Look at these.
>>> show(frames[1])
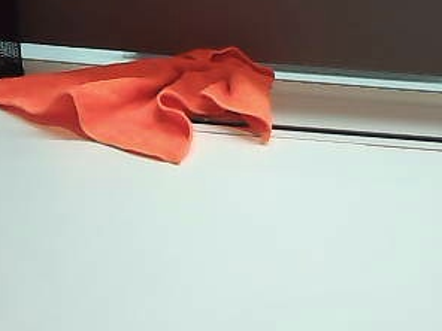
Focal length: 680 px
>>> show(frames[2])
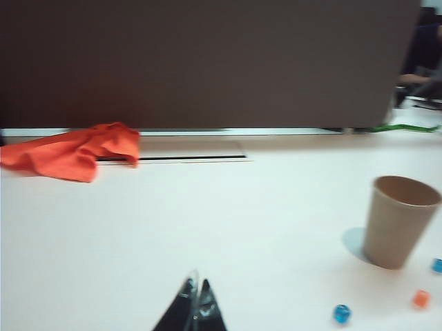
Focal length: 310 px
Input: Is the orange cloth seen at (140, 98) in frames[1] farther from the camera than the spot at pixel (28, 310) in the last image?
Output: Yes
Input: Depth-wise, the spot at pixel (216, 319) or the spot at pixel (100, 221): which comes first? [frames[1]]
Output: The spot at pixel (216, 319)
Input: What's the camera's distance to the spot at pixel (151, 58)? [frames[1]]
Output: 28.1in
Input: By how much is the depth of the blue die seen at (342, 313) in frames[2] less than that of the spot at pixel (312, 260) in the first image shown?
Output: 5.2in
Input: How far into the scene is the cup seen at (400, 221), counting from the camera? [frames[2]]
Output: 13.2in
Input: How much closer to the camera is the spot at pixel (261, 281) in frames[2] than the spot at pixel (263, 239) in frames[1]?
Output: 4.2in
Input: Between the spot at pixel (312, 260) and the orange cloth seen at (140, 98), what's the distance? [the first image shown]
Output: 10.2in
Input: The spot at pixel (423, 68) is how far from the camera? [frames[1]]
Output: 27.2in
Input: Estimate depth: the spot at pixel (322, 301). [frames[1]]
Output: 15.2in
